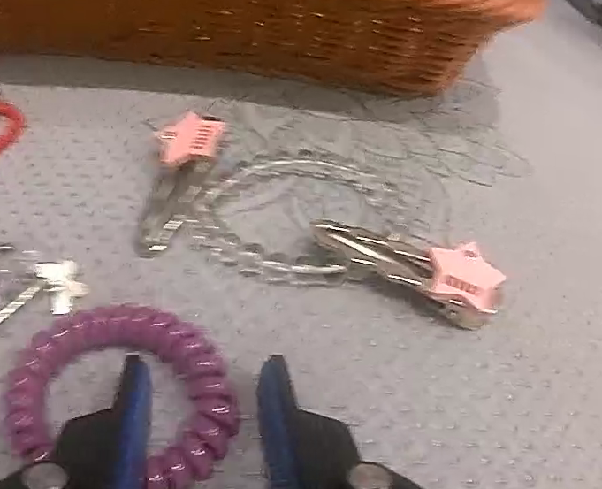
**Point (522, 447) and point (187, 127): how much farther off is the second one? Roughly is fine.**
47 mm.

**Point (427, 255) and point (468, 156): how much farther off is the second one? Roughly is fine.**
57 mm.

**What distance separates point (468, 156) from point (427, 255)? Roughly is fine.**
75 mm.

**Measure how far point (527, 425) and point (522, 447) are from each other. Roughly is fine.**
7 mm.

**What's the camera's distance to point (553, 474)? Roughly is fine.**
124 mm.

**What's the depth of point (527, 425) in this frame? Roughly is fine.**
133 mm.

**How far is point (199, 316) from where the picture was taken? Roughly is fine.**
142 mm.

